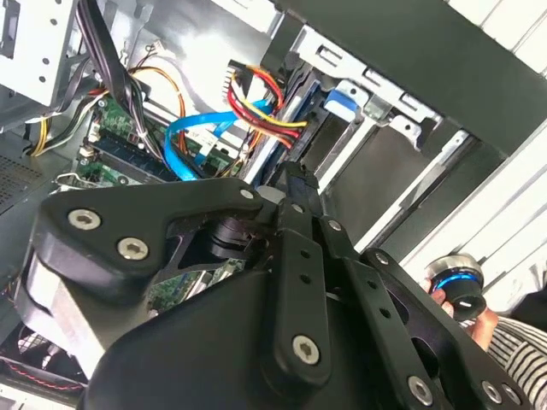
<question>How much further away from here is pixel column 53, row 356 than pixel column 285, row 32? Don't use digits.</question>
<answer>seven inches</answer>
<question>Which of pixel column 187, row 122 and pixel column 495, row 46 is at the greater distance from the camera?</question>
<answer>pixel column 187, row 122</answer>
<question>Which is further into the scene, pixel column 96, row 55 or pixel column 102, row 125?</question>
<answer>pixel column 102, row 125</answer>
<question>Is pixel column 202, row 77 less than 30 inches away from where the picture was taken? (Y/N)</question>
<answer>Y</answer>
<question>Length of the straight line joining pixel column 202, row 77 and pixel column 187, row 122? Don't use digits.</question>
<answer>five inches</answer>
<question>What is the distance between pixel column 102, row 125 and pixel column 495, row 46, measured point to point? Don't use digits.</question>
<answer>thirteen inches</answer>
